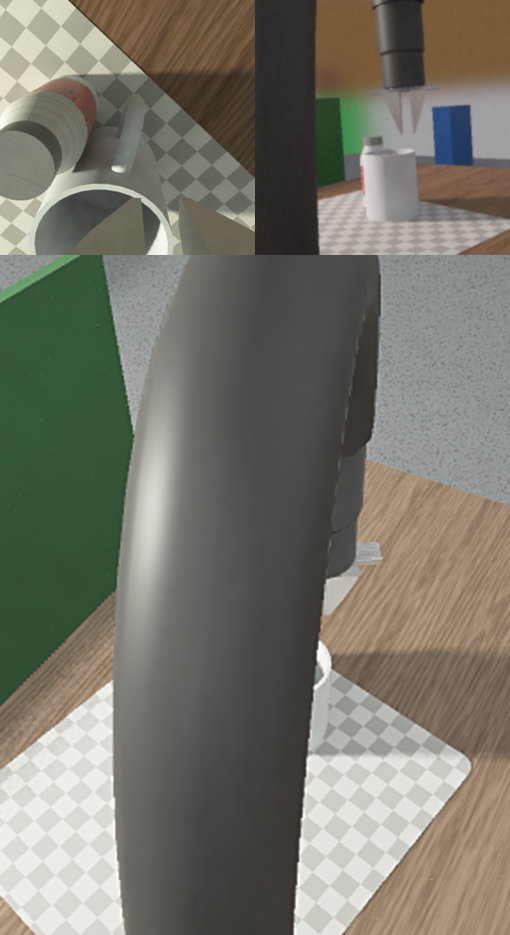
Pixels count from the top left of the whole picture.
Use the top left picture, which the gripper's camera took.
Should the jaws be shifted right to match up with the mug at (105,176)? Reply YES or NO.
NO
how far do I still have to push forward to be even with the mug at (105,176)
Around 3.0 cm
